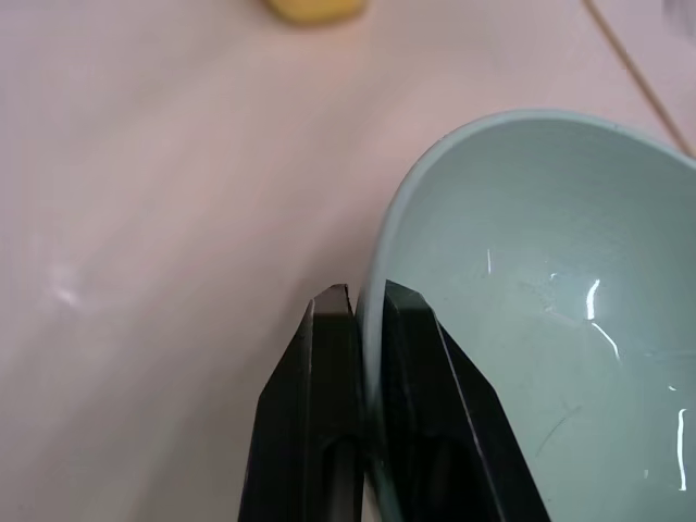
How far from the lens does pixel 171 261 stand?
0.156 m

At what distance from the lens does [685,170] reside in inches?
4.56

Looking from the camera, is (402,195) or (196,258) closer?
(402,195)

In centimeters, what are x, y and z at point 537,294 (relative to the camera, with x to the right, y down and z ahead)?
(6.3, 1.1, 13.8)

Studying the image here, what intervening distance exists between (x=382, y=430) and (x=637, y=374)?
4.55 inches

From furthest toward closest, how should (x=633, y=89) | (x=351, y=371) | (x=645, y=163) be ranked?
(x=633, y=89)
(x=645, y=163)
(x=351, y=371)

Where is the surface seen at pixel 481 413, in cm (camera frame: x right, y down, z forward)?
(2.0, 2.2, 6.1)

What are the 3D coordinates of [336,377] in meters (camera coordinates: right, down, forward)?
(-0.001, 0.017, 0.062)

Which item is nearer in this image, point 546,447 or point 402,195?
point 402,195

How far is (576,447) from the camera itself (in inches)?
5.04

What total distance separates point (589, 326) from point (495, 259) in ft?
0.136

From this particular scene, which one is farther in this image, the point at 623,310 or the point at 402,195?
the point at 623,310

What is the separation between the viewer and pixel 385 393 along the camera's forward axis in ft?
0.222

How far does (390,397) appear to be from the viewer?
0.215ft

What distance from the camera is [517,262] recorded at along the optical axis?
0.445 ft

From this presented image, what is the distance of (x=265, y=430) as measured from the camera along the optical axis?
60mm

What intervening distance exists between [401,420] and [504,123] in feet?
0.224

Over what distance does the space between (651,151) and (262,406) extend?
0.119 metres

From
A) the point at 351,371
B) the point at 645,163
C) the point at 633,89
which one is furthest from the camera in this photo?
the point at 633,89

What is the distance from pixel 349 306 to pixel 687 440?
0.418 ft

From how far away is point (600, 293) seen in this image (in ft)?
0.462

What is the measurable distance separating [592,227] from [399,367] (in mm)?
104

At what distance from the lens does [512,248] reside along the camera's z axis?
134 millimetres
